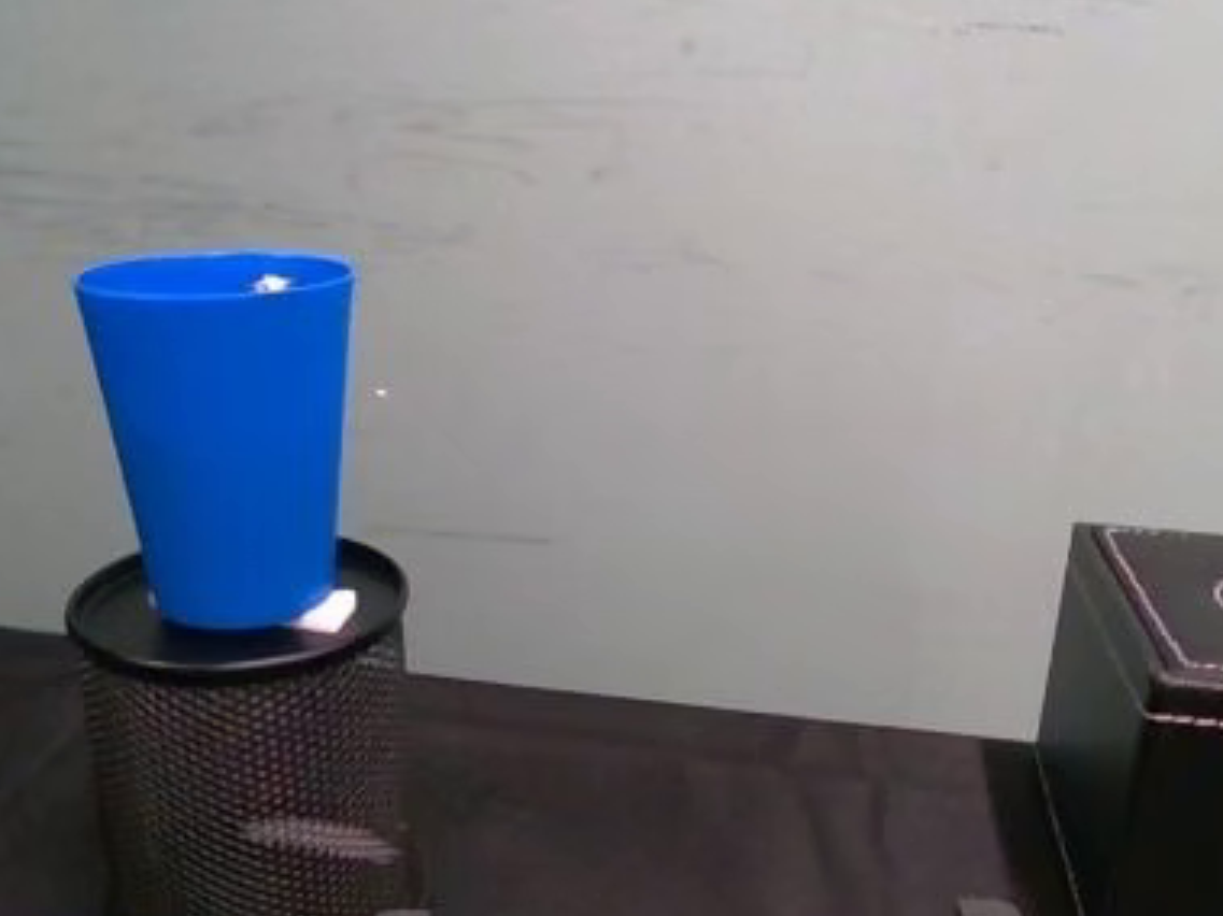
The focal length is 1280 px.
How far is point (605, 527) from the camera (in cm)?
80.4
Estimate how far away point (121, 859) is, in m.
0.316
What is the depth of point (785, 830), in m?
0.412
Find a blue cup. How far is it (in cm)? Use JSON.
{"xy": [217, 346], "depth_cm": 26.7}
